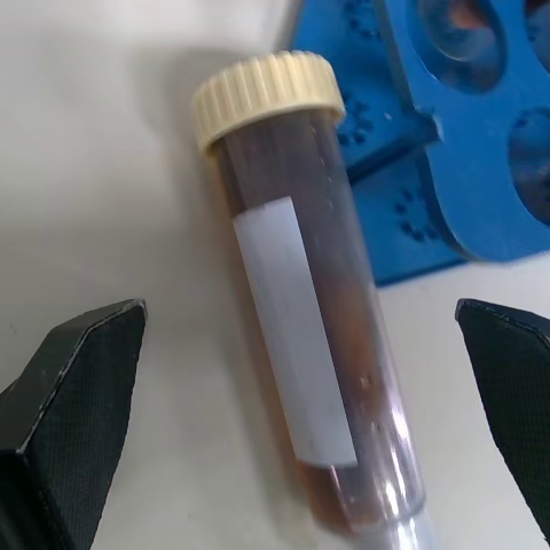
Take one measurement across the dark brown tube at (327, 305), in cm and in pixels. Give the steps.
Real span ≈ 2.9 cm
Opposite edges: (259, 319), (376, 295)
Apparent span = sqrt((376 - 259)^2 + (319 - 295)^2) = 119 px
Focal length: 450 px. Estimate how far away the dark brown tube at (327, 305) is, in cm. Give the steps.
Distance from the camera = focal length * real span / apparent span = 450 * 2.9 / 119 = 11.0 cm
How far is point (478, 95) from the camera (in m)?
0.108
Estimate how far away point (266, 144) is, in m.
0.103
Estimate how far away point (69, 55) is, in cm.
10.9
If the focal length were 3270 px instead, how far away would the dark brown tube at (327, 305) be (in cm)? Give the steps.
Distance from the camera = focal length * real span / apparent span = 3270 * 2.9 / 119 = 79.7 cm
